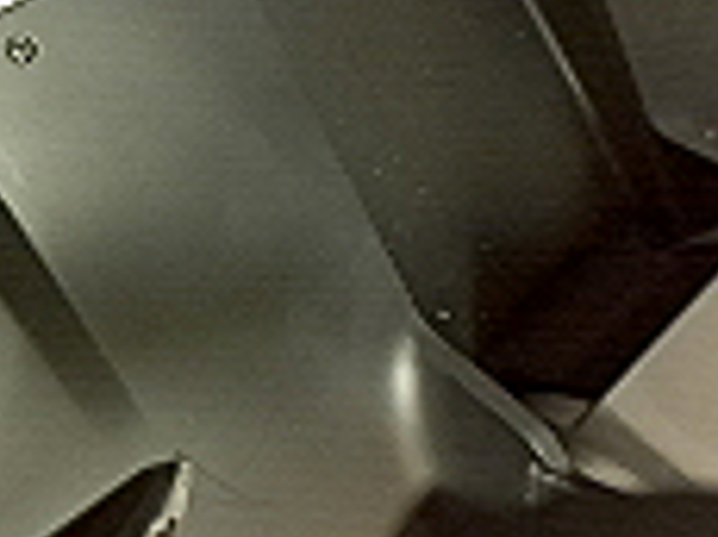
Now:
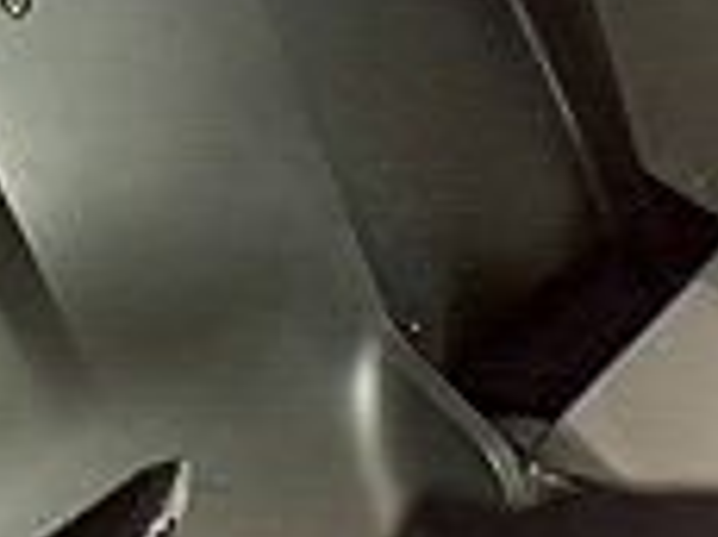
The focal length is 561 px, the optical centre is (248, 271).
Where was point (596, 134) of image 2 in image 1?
[604, 97]
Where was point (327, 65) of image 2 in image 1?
[329, 61]
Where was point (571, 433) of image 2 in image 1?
[610, 416]
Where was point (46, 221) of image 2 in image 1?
[73, 261]
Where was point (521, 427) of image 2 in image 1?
[557, 408]
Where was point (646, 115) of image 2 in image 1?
[653, 73]
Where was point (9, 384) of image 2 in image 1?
[62, 429]
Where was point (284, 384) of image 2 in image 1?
[323, 392]
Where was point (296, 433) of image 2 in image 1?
[340, 438]
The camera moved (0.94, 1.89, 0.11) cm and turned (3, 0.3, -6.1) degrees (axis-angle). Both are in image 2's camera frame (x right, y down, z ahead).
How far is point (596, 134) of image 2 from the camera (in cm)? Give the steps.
Same point in image 1: (604, 97)
Lens distortion: small
Without the rotation = (604, 97) rotated by (-3, -0.3, 6.1) degrees = (610, 167)
Shift in y = 167 - 134 = 33 px
Pixels from centre = 167 - 271 = -104 px
Depth = (focal length * move down - pixels from centre * move ahead) / shift = (561 * 1.89 - (-104) * 0.11) / 33 = (1060.29 - (-11.44)) / 33 = 1071.73 / 33 = 32.5 cm
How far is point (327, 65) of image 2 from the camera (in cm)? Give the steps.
Same point in image 1: (329, 61)
Lens distortion: small
Without the rotation = (329, 61) rotated by (-3, -0.3, 6.1) degrees = (345, 103)
Shift in y = 103 - 65 = 38 px
Pixels from centre = 103 - 271 = -168 px
Depth = (focal length * move down - pixels from centre * move ahead) / shift = (561 * 1.89 - (-168) * 0.11) / 38 = (1060.29 - (-18.48)) / 38 = 1078.77 / 38 = 28.4 cm
